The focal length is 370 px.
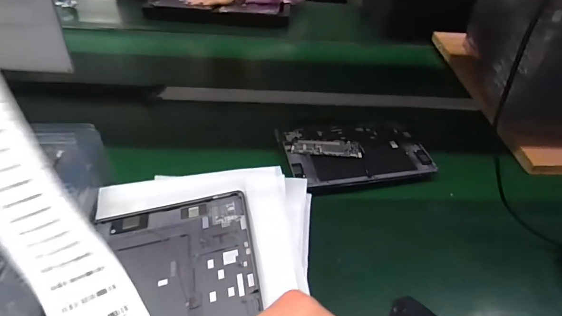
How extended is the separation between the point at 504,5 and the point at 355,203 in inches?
25.34

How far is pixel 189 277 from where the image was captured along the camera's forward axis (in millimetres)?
358

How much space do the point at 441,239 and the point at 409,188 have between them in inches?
3.70

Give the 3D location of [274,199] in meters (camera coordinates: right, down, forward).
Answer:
(-0.007, 0.047, 0.420)

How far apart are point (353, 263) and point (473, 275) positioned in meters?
0.170

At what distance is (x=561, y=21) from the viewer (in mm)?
962

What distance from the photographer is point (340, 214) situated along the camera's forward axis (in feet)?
1.797

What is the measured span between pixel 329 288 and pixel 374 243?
0.320ft

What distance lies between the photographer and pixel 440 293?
1.565 ft

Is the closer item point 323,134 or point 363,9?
point 323,134

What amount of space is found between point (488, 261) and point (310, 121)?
1.316 ft

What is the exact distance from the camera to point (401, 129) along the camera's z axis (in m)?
0.707

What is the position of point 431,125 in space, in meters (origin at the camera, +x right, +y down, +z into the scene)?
(0.339, -0.073, 0.800)

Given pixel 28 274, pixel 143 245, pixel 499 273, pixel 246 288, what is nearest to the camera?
pixel 28 274

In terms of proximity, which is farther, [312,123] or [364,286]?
[312,123]

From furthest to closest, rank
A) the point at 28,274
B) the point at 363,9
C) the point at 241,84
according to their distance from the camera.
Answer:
the point at 241,84
the point at 363,9
the point at 28,274

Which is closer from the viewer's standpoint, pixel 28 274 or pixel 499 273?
pixel 28 274

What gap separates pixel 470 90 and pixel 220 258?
0.802 m

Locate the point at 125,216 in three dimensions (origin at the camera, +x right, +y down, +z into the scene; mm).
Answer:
(-167, 64, 419)

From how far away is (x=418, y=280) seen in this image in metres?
0.490

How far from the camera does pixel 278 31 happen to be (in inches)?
48.10

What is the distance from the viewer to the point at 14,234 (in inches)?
8.01

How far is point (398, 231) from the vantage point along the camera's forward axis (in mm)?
534
